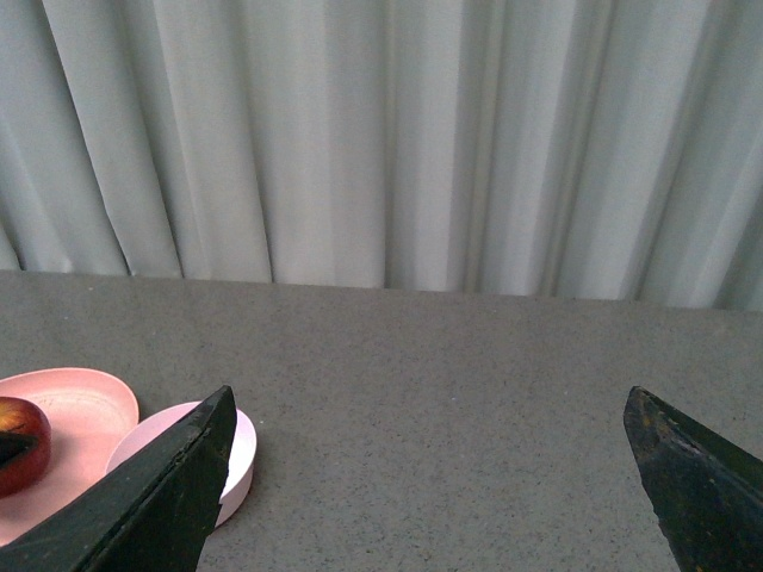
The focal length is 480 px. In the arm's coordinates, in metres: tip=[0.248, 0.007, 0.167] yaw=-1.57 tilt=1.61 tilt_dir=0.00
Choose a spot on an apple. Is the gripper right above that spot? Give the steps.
Apple: at (25, 426)
Where the gripper would land: below the picture
Error right in the picture ~ -0.317 m
Error up in the picture ~ 0.222 m
Picture right, in the arm's axes = (cos(yaw), sin(yaw)) = (cos(-1.57), sin(-1.57)) = (0.001, -1.000)
Picture up, in the arm's axes = (-sin(yaw), cos(yaw)) = (1.000, 0.001)
Move = error right * picture right + error up * picture up = -0.317 * (0.001, -1.000) + 0.222 * (1.000, 0.001) = (0.222, 0.317) m
Target = tip + move = (0.248, 0.007) + (0.222, 0.317) = (0.470, 0.324) m
Distance to move = sqrt(0.222**2 + 0.317**2) = 0.387 m
Lined up (within 0.02 m)? 0.387 >= 0.02, so no
